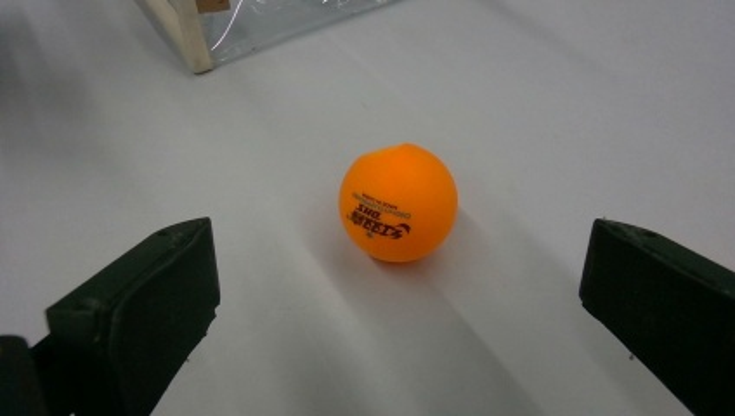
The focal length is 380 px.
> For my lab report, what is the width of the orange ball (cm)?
3.6
